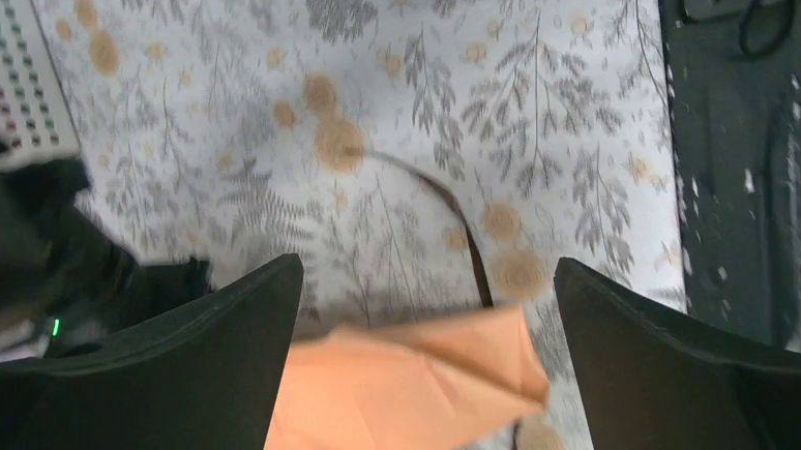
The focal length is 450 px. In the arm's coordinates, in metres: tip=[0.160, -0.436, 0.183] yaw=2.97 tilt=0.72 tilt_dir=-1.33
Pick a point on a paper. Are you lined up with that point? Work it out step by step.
Paper: at (417, 387)
Spot straight below the gripper: (515, 182)
Offset right in the picture ≈ -0.066 m
Offset up in the picture ≈ -0.161 m
Picture right, in the arm's axes = (cos(yaw), sin(yaw)) = (cos(2.97), sin(2.97)) = (-0.985, 0.171)
Picture up, in the arm's axes = (-sin(yaw), cos(yaw)) = (-0.171, -0.985)
Move = offset right × picture right + offset up × picture up = -0.066 × (-0.985, 0.171) + (-0.161) × (-0.171, -0.985) = (0.093, 0.147) m
Target = tip + move = (0.160, -0.436) + (0.093, 0.147) = (0.253, -0.289) m
Distance to move = √(0.093² + 0.147²) = 0.174 m
Lined up (within 0.02 m)? 0.174 ≥ 0.02, so no
